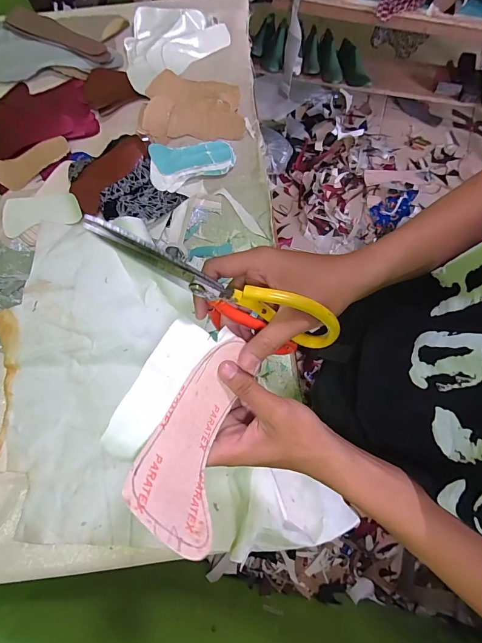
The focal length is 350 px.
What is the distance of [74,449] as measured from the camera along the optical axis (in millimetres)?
638

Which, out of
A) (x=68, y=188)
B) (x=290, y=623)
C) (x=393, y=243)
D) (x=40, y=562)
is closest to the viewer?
(x=393, y=243)

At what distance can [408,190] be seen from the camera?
1.550 metres

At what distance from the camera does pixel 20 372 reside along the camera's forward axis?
665 millimetres

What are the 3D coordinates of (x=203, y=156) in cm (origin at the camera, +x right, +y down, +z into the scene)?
(-7.8, -34.5, 72.2)

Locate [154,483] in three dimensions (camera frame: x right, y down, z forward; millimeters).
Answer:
(-60, 112, 244)

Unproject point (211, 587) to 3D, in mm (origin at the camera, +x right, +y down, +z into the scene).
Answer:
(-87, 800, 1066)

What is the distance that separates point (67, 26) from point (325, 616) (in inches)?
67.48

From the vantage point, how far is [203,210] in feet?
2.397

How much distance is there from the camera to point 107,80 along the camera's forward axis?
30.13 inches

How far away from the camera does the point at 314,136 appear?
159.0 cm

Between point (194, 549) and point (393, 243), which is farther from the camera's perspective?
point (393, 243)

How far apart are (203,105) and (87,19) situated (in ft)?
1.128

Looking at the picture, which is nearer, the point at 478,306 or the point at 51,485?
the point at 478,306

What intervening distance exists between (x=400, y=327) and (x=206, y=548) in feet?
0.882

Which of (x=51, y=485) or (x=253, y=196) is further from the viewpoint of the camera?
(x=253, y=196)

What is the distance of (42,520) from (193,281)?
23.92 inches

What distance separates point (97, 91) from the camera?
30.29 inches

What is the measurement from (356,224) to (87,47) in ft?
3.813

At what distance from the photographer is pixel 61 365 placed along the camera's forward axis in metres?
0.665

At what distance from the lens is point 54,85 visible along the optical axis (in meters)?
0.773

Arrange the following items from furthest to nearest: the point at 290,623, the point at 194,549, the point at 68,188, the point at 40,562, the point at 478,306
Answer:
the point at 290,623, the point at 68,188, the point at 40,562, the point at 478,306, the point at 194,549

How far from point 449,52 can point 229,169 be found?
149.0 cm
